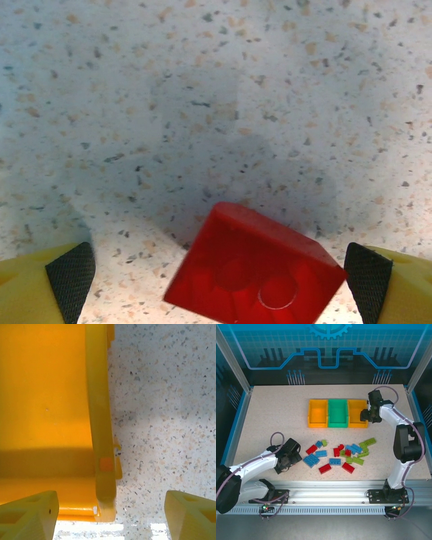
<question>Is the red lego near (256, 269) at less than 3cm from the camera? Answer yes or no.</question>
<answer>No</answer>
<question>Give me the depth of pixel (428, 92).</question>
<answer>9cm</answer>
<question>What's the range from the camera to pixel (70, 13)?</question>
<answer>8cm</answer>
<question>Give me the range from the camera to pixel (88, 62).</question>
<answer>8cm</answer>
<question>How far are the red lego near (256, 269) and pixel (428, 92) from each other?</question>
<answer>9cm</answer>
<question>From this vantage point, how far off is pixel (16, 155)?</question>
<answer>9cm</answer>
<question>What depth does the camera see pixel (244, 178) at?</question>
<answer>9cm</answer>
